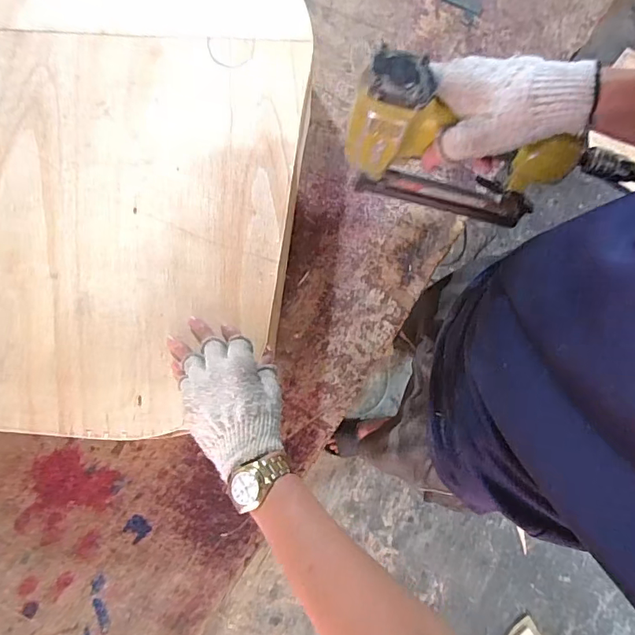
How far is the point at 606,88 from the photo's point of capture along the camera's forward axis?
33.2 cm

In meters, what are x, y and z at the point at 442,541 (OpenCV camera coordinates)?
(0.346, 0.622, 1.232)

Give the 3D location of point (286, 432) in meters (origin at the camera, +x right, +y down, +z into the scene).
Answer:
(-0.040, 0.153, 0.596)

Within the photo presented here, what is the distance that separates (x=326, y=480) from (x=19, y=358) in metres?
0.961

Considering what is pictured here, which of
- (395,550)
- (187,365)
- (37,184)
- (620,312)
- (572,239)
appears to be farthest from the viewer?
(395,550)

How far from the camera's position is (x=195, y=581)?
54.1 cm

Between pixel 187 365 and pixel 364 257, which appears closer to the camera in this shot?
pixel 187 365

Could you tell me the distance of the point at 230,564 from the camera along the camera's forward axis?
1.801ft

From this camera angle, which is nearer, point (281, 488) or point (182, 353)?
point (281, 488)

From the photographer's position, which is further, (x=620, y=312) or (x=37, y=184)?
(x=37, y=184)

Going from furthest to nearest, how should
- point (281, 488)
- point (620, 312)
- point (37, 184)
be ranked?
1. point (37, 184)
2. point (281, 488)
3. point (620, 312)

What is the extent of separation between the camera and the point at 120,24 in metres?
0.590

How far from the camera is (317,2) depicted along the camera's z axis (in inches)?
29.42

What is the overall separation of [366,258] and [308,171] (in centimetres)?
15.7

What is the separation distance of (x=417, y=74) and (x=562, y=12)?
569 mm

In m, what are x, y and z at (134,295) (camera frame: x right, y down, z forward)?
(-0.198, -0.021, 0.505)

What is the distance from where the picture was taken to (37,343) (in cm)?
48.8

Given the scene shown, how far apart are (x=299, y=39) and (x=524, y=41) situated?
1.255ft

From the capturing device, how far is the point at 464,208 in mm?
498

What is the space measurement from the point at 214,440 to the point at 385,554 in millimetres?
1000

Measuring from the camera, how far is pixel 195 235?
52.9 centimetres

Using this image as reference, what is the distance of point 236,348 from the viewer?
1.513 feet

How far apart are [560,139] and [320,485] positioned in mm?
1103
